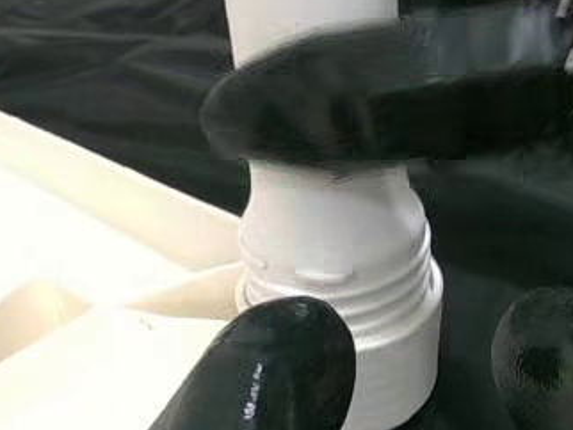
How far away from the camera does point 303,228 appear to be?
0.187 meters

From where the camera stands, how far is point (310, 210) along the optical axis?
0.183m

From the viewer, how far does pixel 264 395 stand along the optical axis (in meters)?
0.067

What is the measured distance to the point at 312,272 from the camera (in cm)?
19.1

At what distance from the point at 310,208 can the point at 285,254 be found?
0.017 meters

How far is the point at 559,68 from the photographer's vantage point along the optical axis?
12.8 cm

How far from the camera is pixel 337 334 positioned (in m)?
0.095

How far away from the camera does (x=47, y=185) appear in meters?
0.339

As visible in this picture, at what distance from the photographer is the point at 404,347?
0.671ft

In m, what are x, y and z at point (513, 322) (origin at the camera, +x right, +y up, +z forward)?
(0.030, -0.014, 0.093)

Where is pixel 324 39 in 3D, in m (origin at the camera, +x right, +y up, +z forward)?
(0.008, 0.034, 0.144)

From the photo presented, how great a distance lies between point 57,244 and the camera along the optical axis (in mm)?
299

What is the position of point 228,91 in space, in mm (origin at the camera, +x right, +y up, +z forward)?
(-12, 25, 157)

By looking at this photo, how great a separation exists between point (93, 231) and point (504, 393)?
0.233 meters

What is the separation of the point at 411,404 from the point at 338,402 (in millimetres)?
133
